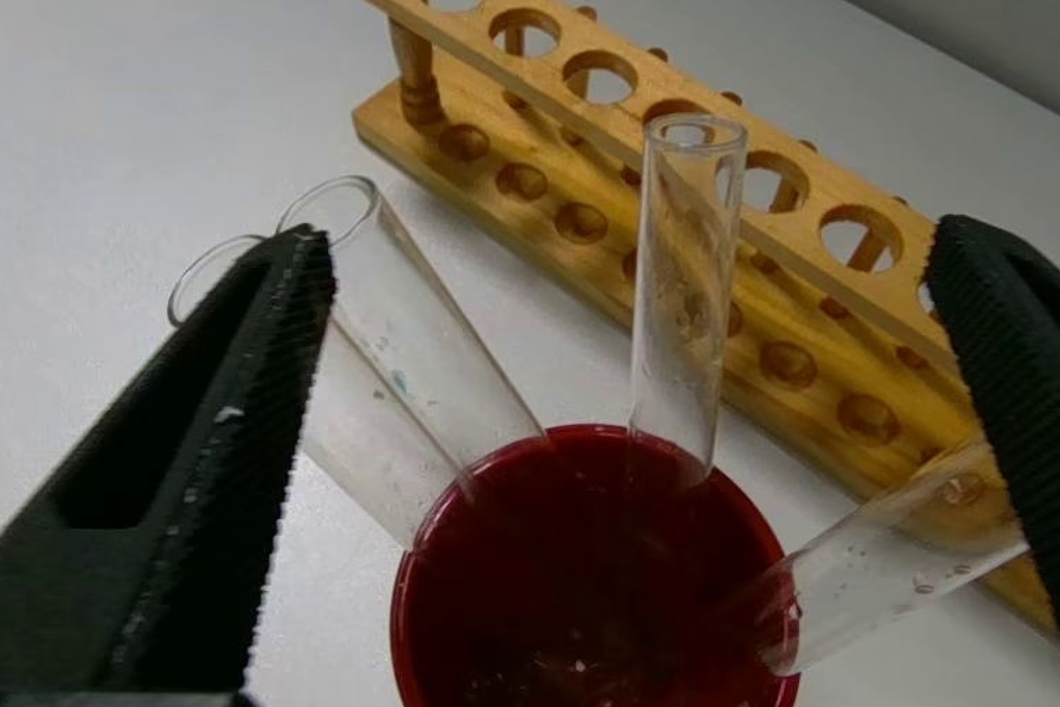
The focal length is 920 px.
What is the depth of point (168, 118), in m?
0.366
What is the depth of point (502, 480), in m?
0.194
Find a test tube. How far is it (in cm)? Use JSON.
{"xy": [693, 169], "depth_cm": 15.1}
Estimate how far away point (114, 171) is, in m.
0.348
